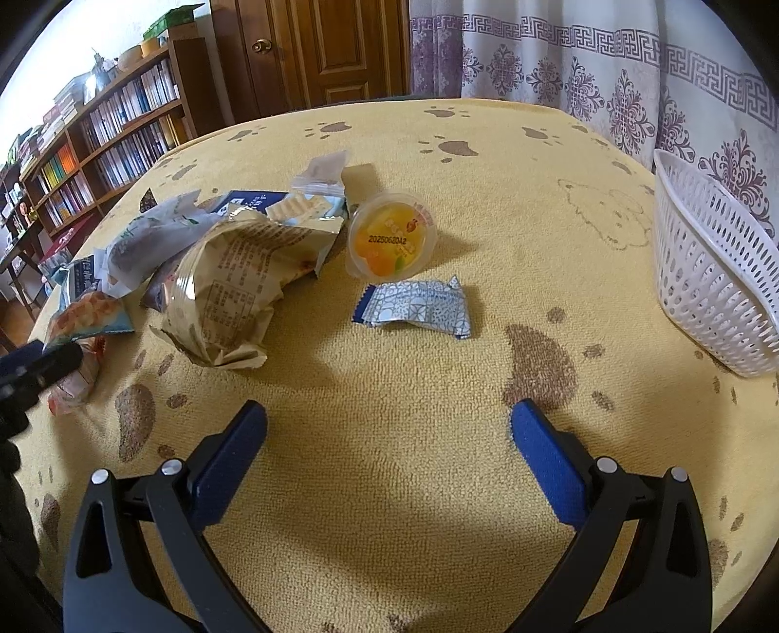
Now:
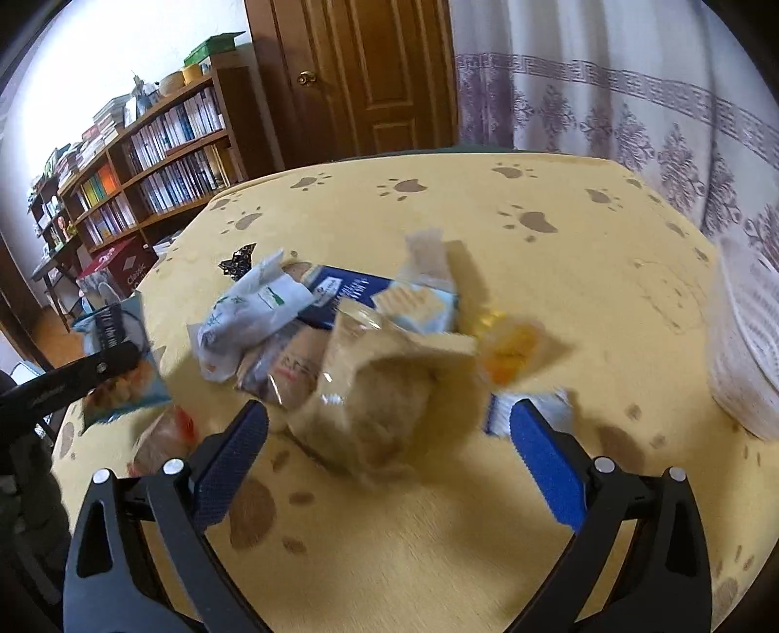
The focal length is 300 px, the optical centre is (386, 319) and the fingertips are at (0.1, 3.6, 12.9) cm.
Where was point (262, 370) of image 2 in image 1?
[159, 281]
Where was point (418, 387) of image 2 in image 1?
[276, 267]
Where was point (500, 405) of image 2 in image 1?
[377, 294]
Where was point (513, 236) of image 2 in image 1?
[429, 159]
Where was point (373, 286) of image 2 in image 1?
[270, 200]
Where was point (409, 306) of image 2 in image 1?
[297, 211]
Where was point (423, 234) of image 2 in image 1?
[330, 155]
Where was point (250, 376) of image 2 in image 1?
[151, 289]
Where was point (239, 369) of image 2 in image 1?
[143, 285]
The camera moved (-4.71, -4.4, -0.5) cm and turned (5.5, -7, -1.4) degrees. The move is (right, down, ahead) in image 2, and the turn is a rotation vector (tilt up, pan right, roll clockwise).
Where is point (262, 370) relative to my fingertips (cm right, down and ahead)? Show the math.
In image 1: (159, 281)
Lens distortion: too large to triangulate
Estimated depth ≈ 17.3 cm
Right of the camera ≈ -7.7 cm
Down from the camera ≈ 3.2 cm
Offset = (right, down, depth) - fingertips = (-7.7, 3.2, 17.3) - (0.1, 3.6, 12.9) = (-7.8, -0.4, 4.4) cm
Is that point where the fingertips would close? no
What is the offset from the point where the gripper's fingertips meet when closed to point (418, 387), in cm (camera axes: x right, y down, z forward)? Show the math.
In image 1: (276, 267)
Lens distortion: small
With the camera's turn undone = (276, 267) rotated by (-5.5, 7, 1.4) degrees = (318, 296)
Disparity in x = 318 - 418 = -100 px
Pixels from centre = 318 - 386 = -68 px
Depth = (focal length × move right - pixels from centre × move ahead) / disparity = (300 × (-4.71) - (-68) × (-0.5)) / (-100) = (-1413 - 34) / (-100) = -1447 / (-100) = 14.5 cm
Right of the camera ≈ 1.6 cm
Down from the camera ≈ 3.4 cm
Offset = (right, down, depth) - fingertips = (1.6, 3.4, 14.5) - (0.1, 3.6, 12.9) = (1.5, -0.2, 1.6) cm
Is that point where the fingertips would close? maybe
